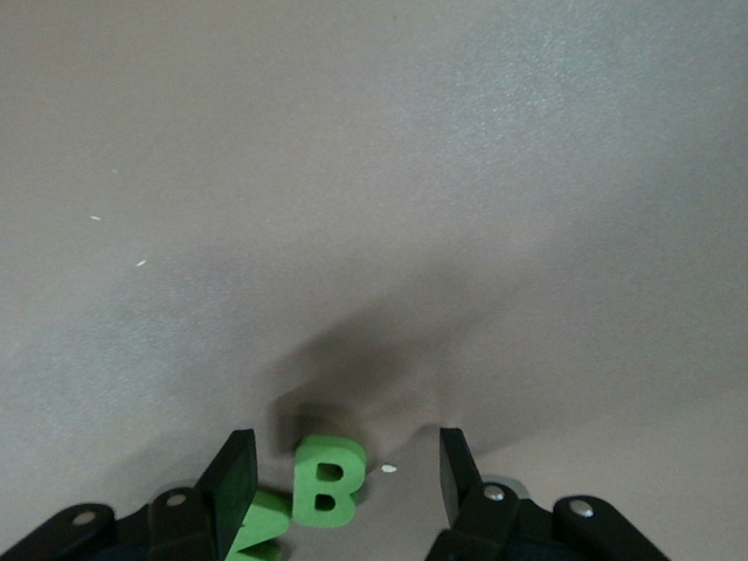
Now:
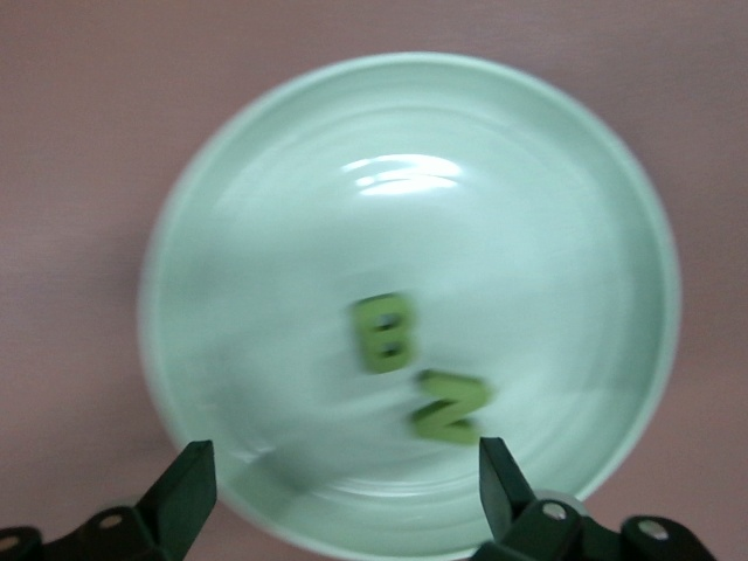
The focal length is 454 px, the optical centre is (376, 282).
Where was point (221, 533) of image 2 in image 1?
out of view
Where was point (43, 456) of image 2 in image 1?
[692, 246]
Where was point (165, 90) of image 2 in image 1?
out of view
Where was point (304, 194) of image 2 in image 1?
out of view
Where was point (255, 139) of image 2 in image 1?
out of view
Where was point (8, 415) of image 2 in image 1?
[646, 196]
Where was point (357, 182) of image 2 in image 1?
out of view
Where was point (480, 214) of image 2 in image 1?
out of view
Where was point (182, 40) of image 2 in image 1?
out of view
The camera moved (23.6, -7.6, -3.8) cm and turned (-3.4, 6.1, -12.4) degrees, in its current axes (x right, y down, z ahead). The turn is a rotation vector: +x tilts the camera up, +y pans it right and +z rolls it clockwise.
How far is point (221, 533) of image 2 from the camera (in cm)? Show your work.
In image 1: out of view, so can't triangulate
Depth by eye ≈ 20.6 cm
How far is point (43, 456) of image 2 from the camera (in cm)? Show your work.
In image 1: (692, 246)
Lens distortion: small
Corrected for the turn = (692, 246) rotated by (3.4, -6.1, 12.4) degrees = (629, 282)
Parallax in x = 629 - 43 = 586 px
Pixels from centre = 629 - 376 = 253 px
Depth = (focal length * move right - pixels from centre * move ahead) / parallax = (454 * 23.6 - 253 * (-3.8)) / 586 = (10714.4 - (-961.4)) / 586 = 11675.8 / 586 = 19.9 cm
